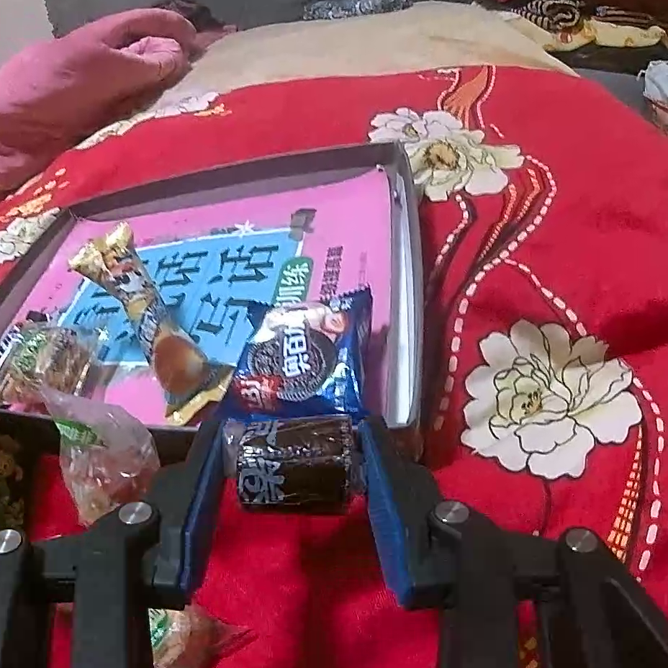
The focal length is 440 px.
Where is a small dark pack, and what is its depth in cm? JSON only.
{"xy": [292, 461], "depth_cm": 9.9}
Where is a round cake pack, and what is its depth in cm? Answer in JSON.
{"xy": [185, 638], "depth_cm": 11.4}
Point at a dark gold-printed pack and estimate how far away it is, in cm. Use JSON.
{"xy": [1, 473], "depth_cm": 17.3}
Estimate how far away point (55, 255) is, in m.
0.346
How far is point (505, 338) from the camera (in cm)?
18.8
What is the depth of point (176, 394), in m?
0.192
